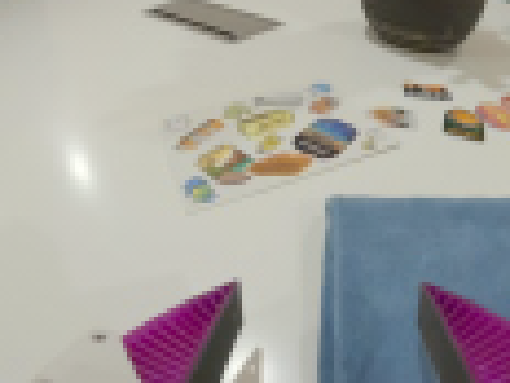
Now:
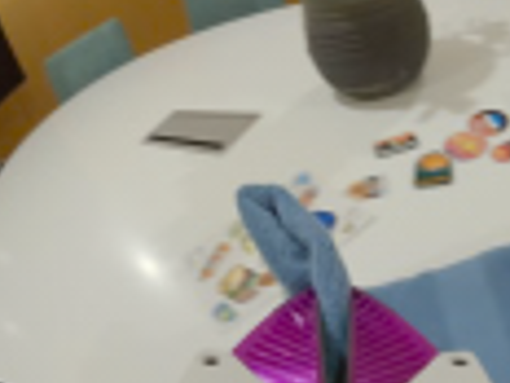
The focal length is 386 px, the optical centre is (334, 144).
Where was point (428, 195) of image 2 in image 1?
[456, 144]
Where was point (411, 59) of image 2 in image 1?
[461, 23]
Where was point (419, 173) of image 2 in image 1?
[449, 123]
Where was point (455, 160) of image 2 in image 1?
[486, 124]
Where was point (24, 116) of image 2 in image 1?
out of view
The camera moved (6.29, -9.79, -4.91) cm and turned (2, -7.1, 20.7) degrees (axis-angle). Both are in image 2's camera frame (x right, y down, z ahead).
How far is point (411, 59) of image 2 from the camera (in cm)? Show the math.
In image 1: (461, 23)
Lens distortion: too large to triangulate
Estimated depth ≈ 55.6 cm
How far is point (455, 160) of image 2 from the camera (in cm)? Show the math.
In image 1: (486, 124)
Lens distortion: too large to triangulate
Estimated depth ≈ 45.0 cm
